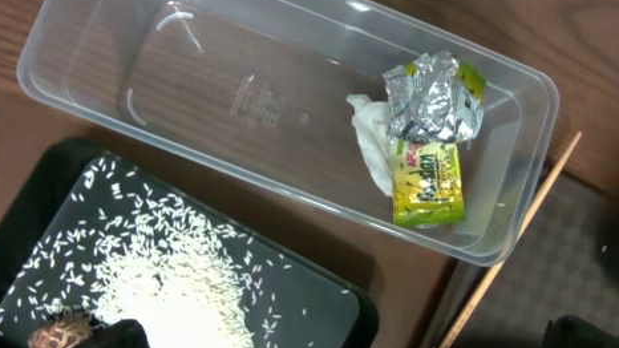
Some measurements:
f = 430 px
Is the distance from the camera to the point at (539, 1) smaller than the distance from the camera to the point at (441, 43)? Answer in JSON.
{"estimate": false}
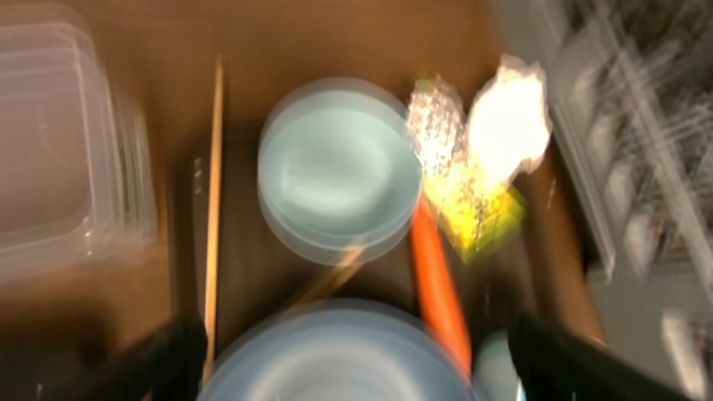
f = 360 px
Is the distance from the camera to the point at (570, 244) smaller than the distance from the camera to the point at (586, 72)? Answer in JSON.
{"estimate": false}
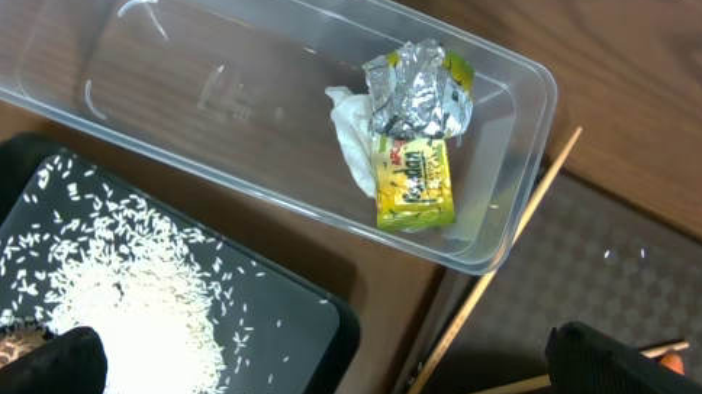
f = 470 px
Is the distance from the camera to the point at (434, 317) smaller than the distance from the camera to the point at (428, 81)? Answer in JSON.
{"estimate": false}
